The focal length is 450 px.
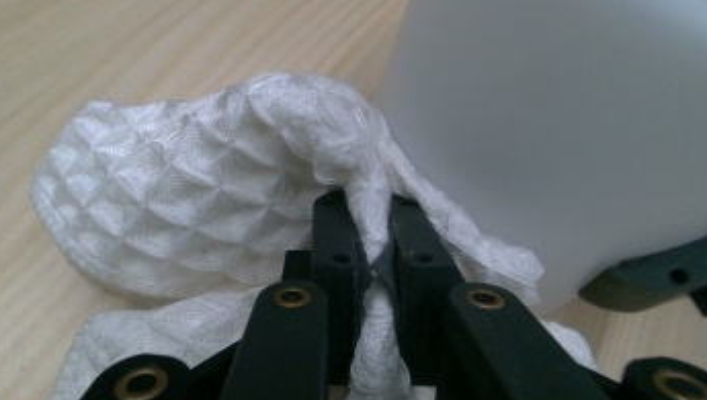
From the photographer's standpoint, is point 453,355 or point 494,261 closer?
point 453,355

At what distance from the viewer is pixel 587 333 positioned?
6.37 inches

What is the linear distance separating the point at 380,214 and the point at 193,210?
44 millimetres

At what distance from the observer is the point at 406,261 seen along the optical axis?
0.258 feet

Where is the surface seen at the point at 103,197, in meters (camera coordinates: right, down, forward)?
(-0.062, -0.001, 0.107)

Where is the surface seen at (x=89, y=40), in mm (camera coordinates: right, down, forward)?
(-114, -69, 185)

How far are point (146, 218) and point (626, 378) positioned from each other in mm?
97

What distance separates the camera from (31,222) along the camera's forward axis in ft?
0.469

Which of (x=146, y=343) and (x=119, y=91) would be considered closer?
(x=146, y=343)

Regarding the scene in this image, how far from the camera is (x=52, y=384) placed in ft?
0.400

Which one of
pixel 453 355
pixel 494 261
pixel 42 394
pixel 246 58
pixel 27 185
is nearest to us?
pixel 453 355

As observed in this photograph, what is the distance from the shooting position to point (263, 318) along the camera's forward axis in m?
0.066

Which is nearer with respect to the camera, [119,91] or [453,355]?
[453,355]

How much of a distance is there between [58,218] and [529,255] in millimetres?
119

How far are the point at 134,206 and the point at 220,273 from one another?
0.032 meters

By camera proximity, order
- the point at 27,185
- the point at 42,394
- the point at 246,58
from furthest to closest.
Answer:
the point at 246,58 → the point at 27,185 → the point at 42,394

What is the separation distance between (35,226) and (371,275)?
123 mm

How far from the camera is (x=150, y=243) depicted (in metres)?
0.109

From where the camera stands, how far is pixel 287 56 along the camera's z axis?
0.201m

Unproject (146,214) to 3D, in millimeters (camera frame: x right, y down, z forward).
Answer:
(-49, 3, 102)

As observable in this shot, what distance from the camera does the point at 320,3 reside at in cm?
22.3

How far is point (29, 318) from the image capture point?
12.9 cm

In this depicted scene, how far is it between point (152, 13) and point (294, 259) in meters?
0.166
